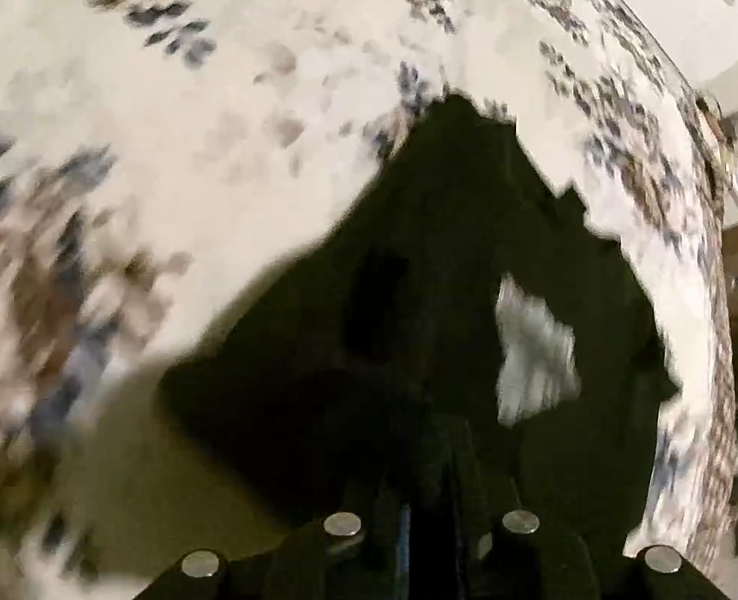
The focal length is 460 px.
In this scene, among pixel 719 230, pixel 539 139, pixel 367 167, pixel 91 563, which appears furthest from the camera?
pixel 719 230

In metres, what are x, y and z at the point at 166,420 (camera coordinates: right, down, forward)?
(-0.110, 0.063, 0.225)

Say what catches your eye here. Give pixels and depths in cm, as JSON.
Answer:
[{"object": "small black garment", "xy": [460, 267], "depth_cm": 32.9}, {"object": "floral bed sheet", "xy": [119, 101], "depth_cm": 25.2}]

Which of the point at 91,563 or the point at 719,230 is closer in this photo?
the point at 91,563

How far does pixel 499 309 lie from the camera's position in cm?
35.1

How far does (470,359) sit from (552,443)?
0.110m

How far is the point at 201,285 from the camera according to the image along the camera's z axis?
25.4 cm

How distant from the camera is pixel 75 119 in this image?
0.234m

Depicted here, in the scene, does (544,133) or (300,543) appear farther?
(544,133)

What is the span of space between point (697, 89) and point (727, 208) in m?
0.456

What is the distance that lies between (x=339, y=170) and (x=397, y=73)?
13.6cm

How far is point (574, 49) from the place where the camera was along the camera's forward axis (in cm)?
64.0

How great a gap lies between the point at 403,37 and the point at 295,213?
245 millimetres

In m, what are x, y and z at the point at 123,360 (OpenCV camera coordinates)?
(-0.133, 0.031, 0.221)

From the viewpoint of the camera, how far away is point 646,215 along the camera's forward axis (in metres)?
0.575

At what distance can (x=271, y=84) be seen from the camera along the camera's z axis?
0.313 m

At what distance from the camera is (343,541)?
0.076 meters

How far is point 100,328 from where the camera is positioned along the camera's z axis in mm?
219
